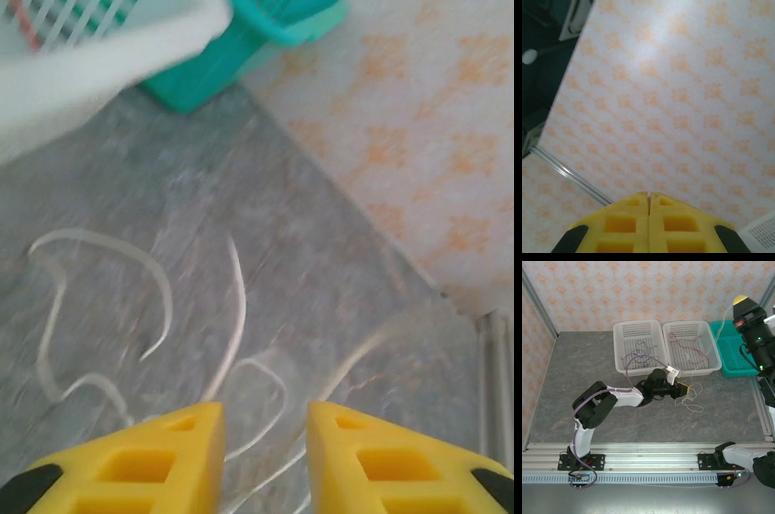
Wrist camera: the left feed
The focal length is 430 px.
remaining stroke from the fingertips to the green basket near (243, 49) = 228 mm
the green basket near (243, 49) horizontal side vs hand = left
